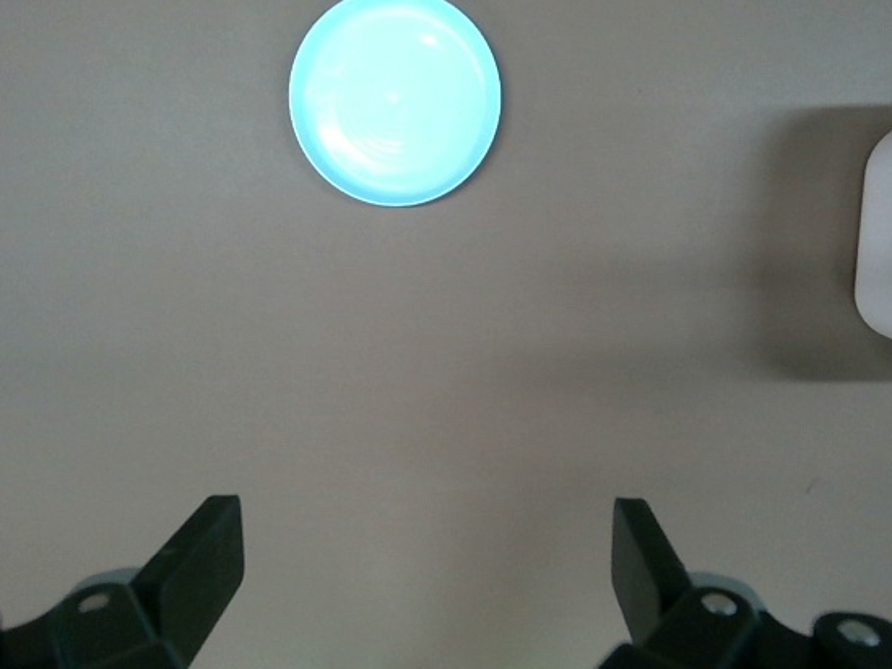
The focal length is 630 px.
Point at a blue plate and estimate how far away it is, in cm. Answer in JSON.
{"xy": [394, 82], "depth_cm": 56.0}
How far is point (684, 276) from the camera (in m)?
0.59
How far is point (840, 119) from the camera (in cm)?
56.7
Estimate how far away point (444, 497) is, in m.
0.62
